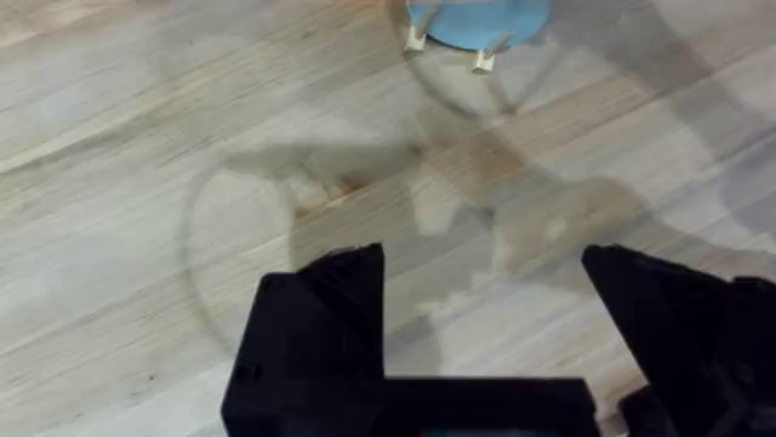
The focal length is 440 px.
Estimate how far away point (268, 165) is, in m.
0.404
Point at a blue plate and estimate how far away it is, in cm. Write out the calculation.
Position in the image: (469, 24)
Opposite edges: (431, 24), (543, 24)
Apparent span = 543 - 431 = 112 px
Actual span ≈ 9.4 cm
Distance from the camera = focal length · actual span / apparent span = 440 · 9.4 / 112 = 36.9 cm
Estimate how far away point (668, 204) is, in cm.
46.6
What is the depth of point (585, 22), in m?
0.442
